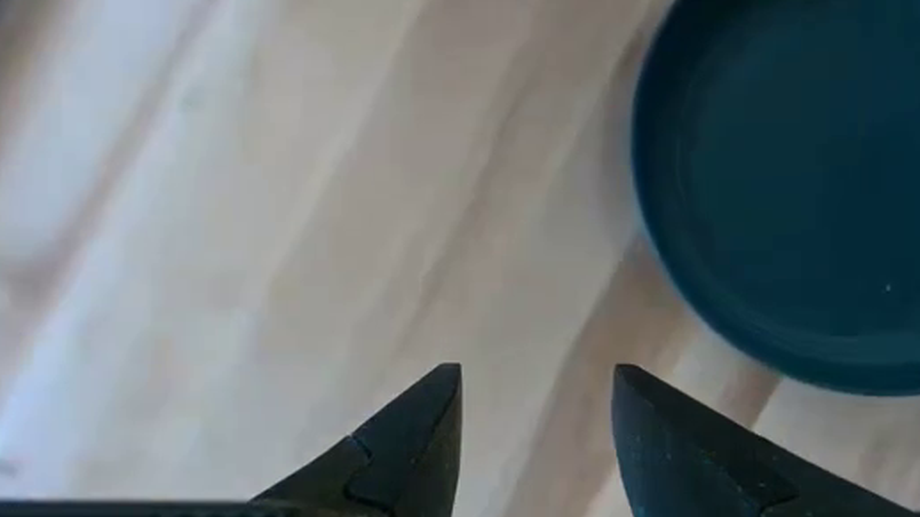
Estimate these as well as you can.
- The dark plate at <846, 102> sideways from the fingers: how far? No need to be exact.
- Right: 14 centimetres.
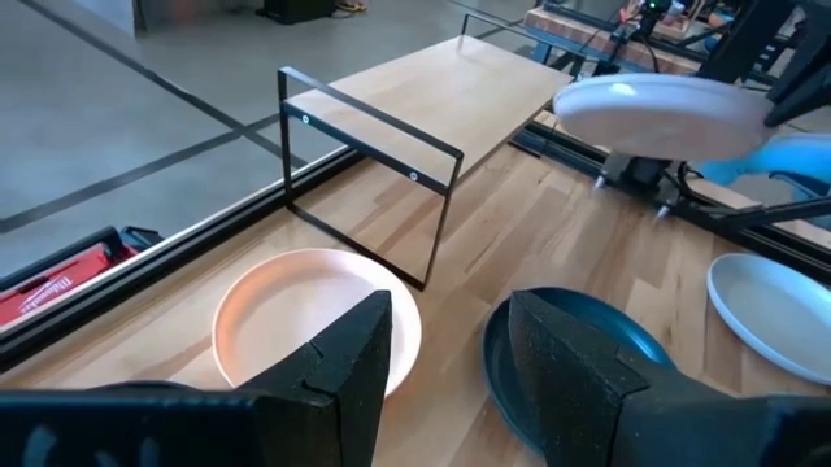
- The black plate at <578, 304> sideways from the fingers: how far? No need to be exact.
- Right: 16 centimetres.
